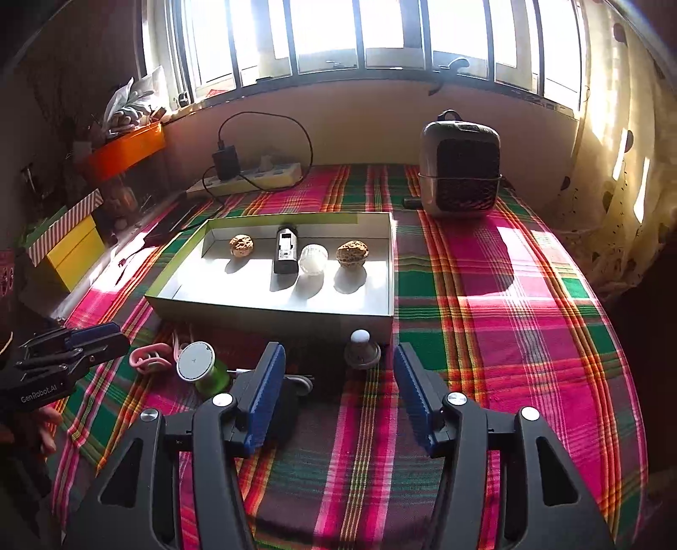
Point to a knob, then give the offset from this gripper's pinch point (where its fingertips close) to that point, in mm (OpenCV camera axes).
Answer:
(362, 349), offset (17, 9, 47)

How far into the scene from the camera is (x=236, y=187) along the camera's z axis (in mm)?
477

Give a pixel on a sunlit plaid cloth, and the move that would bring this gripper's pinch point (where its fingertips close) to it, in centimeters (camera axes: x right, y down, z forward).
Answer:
(487, 296), offset (14.6, -2.4, 9.4)

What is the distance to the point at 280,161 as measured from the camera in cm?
55.1

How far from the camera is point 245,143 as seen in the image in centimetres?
52.3

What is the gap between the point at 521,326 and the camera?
0.629 feet

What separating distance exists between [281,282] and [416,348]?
0.148m

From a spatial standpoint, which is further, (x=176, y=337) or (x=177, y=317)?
(x=177, y=317)

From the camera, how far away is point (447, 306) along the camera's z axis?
0.221 meters

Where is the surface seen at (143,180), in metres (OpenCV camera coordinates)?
(-0.486, -0.261, 0.482)

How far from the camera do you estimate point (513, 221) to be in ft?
1.070

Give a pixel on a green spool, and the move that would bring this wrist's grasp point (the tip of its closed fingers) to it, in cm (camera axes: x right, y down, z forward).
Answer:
(199, 366), offset (-9.9, 2.3, 3.2)

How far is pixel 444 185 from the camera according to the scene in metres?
0.293

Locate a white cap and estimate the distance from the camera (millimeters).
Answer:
(313, 259), 256 millimeters

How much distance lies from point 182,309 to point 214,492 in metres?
0.212

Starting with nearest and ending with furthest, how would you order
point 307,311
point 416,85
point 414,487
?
point 414,487
point 307,311
point 416,85

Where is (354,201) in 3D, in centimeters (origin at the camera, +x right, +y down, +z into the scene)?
(2.8, -12.8, 39.1)

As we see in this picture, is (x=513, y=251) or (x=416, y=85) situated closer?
(x=513, y=251)

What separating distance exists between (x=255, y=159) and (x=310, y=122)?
16.0 centimetres

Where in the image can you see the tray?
[169, 296]

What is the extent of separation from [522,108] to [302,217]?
551mm

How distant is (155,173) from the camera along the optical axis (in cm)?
51.8
